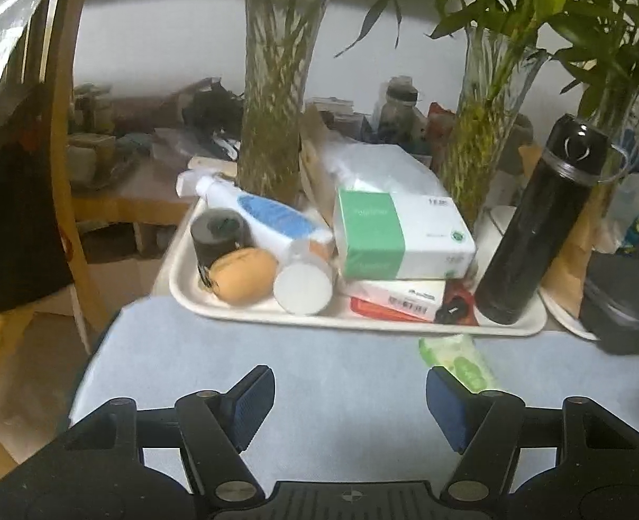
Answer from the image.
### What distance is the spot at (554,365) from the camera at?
~36.7 cm

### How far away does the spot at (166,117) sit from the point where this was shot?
~84.0 cm

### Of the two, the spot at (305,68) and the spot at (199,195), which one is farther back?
the spot at (199,195)

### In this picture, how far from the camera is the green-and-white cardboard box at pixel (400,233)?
~36.8 cm

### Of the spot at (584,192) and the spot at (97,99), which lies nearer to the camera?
the spot at (584,192)

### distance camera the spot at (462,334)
~36.9 cm

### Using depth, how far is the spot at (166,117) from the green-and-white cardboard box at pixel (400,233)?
~71.9 cm

